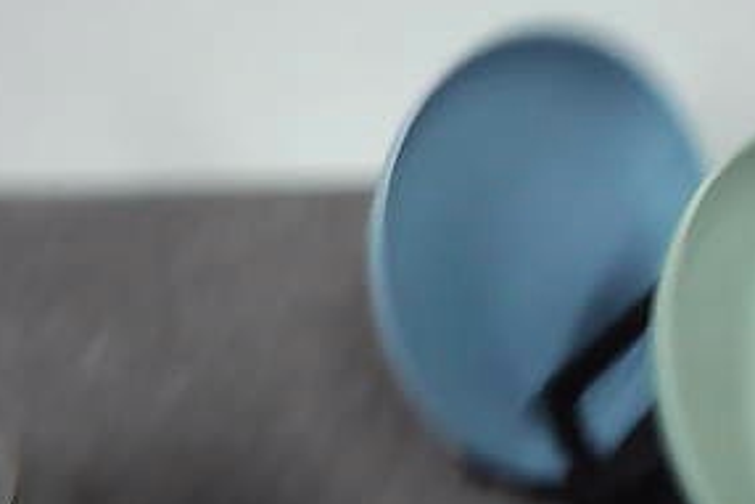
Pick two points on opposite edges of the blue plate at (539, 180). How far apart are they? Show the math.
True span ~ 18.5 cm
Opposite edges: (426, 422), (604, 45)
Span in the image = sqrt((604 - 426)**2 + (422 - 45)**2) = 417 px
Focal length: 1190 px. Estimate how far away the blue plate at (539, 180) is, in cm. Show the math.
Distance = focal length * true span / span in the image = 1190 * 18.5 / 417 = 52.8 cm
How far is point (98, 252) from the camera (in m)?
0.836
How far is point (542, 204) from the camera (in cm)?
54.1
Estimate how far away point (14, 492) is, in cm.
42.4
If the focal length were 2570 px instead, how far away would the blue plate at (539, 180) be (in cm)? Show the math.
Distance = focal length * true span / span in the image = 2570 * 18.5 / 417 = 114.0 cm
